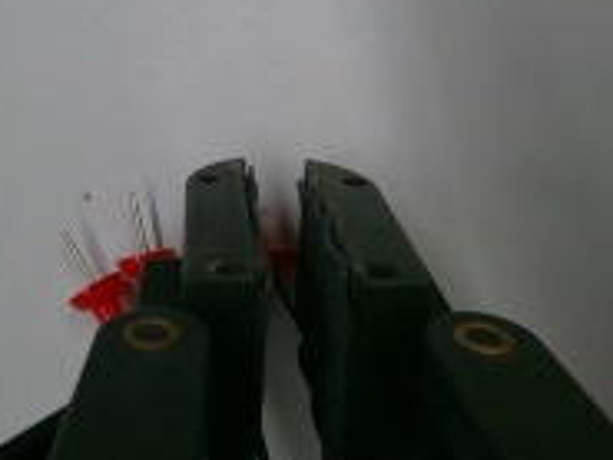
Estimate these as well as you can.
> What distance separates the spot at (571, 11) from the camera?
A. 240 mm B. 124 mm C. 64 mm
B. 124 mm
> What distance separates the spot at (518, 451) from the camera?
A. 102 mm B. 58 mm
B. 58 mm
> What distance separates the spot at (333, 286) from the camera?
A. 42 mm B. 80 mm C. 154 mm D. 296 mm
B. 80 mm
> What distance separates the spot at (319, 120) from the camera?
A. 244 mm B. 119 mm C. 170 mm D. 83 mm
B. 119 mm
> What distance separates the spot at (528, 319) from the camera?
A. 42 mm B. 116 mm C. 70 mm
B. 116 mm
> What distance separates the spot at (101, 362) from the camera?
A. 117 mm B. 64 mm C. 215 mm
B. 64 mm
